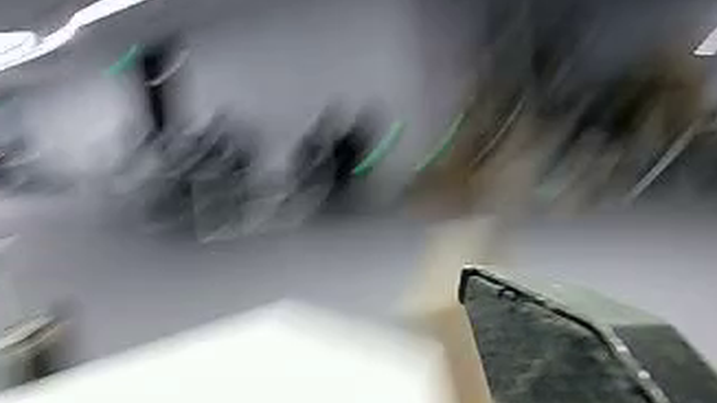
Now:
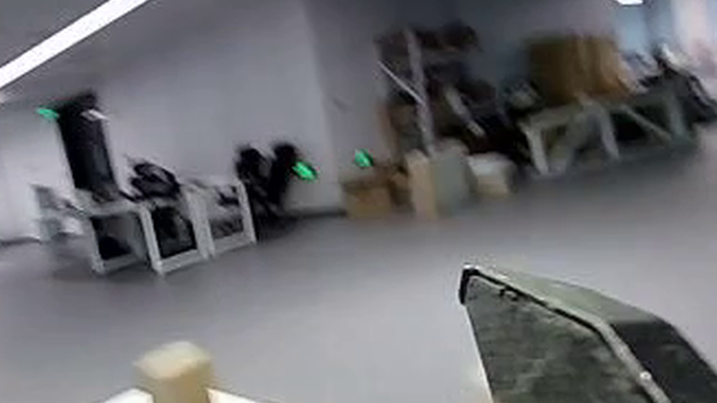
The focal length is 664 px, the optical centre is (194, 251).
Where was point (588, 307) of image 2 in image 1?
on the gripper
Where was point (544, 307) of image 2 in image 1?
on the gripper
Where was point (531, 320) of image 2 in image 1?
on the gripper
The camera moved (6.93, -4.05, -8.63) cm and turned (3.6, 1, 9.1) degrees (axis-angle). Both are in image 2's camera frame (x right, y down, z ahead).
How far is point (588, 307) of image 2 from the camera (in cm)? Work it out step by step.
Match in image 1: it moves with the camera, so can't triangulate
Depth by eye ≈ 7.2 cm
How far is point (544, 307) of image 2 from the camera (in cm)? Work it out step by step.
Match in image 1: it moves with the camera, so can't triangulate
Depth by eye ≈ 7.8 cm
